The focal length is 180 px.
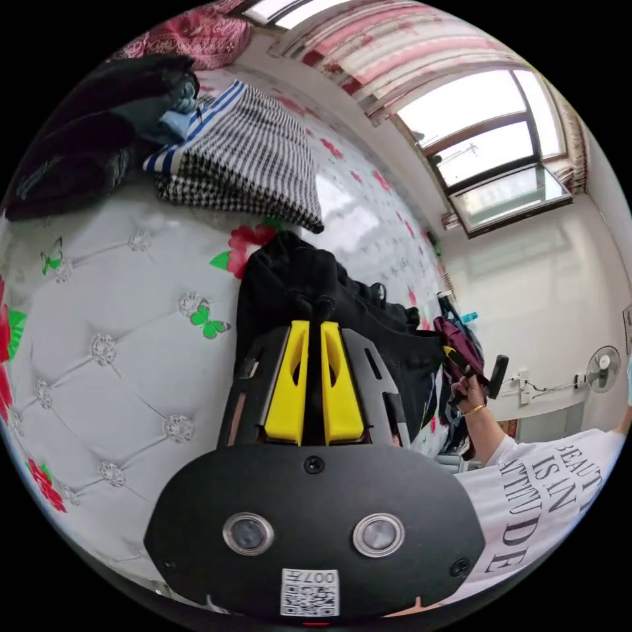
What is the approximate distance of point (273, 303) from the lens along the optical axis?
0.212 m

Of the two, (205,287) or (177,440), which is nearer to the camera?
(177,440)

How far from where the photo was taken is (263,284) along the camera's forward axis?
21.7 centimetres

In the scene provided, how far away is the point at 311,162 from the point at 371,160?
1171 mm

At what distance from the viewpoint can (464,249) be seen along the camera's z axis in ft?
5.239

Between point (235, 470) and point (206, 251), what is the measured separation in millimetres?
249

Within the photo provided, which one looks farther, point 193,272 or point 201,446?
point 193,272

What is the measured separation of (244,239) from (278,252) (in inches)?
2.41

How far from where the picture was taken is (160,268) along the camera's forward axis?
165 millimetres

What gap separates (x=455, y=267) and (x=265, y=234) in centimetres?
219.1

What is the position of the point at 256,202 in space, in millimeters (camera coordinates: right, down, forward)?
(-100, -191, 253)

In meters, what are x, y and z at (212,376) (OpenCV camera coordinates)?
(-0.120, 0.063, 0.184)

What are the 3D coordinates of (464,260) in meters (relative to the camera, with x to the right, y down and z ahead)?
(1.612, -0.667, 1.599)

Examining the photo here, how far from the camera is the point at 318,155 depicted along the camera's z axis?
1.662 feet

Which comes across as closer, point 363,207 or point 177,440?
point 177,440

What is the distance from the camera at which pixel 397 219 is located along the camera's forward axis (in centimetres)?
90.9

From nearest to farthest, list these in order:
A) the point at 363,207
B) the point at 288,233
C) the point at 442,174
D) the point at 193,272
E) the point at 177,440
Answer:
the point at 177,440, the point at 193,272, the point at 288,233, the point at 363,207, the point at 442,174

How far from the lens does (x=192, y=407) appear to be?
15.9 cm

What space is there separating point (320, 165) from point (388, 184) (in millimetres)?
985

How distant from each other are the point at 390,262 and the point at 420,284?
13.57 inches

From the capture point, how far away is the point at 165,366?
0.152 meters

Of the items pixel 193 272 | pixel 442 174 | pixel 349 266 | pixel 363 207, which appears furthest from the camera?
pixel 442 174

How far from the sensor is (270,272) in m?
0.223
